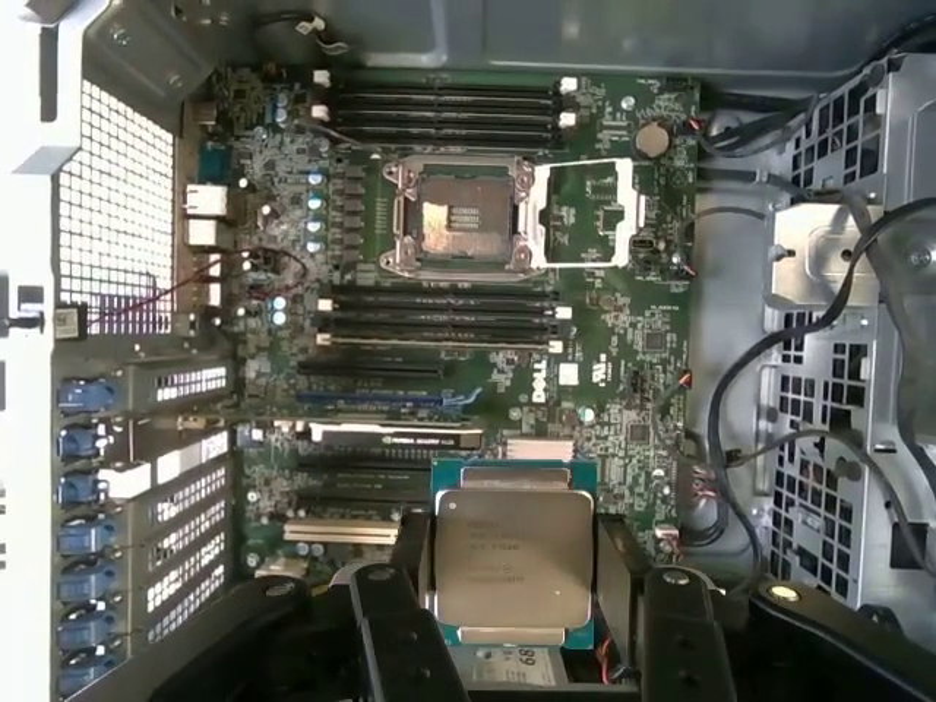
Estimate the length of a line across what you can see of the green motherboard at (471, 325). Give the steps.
Real size ≈ 28.2 cm
Endpoints: (237, 325), (688, 325)
Apparent size = 688 - 237 = 451 px
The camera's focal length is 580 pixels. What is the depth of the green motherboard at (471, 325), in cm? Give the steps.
Depth = focal length · real size / apparent size = 580 · 28.2 / 451 = 36.3 cm
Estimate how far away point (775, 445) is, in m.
0.357
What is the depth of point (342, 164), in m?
0.357
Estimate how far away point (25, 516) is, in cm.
21.6
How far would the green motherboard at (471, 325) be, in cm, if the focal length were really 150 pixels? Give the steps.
Depth = focal length · real size / apparent size = 150 · 28.2 / 451 = 9.4 cm
